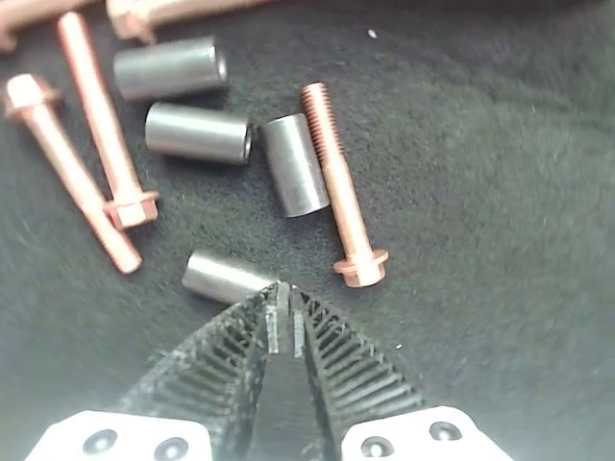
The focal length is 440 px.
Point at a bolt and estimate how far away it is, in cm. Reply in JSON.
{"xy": [361, 269], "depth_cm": 16.1}
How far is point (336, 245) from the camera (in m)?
0.175
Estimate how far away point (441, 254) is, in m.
0.175
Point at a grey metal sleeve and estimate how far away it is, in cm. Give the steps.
Location: (291, 156)
Opposite edges: (280, 118), (307, 212)
Span in pixels = √((307 − 280)² + (212 − 118)²) = 98 px
Real span ≈ 3.4 cm
Depth = focal length × real span ÷ span in pixels = 440 × 3.4 ÷ 98 = 15.3 cm
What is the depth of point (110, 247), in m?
0.170
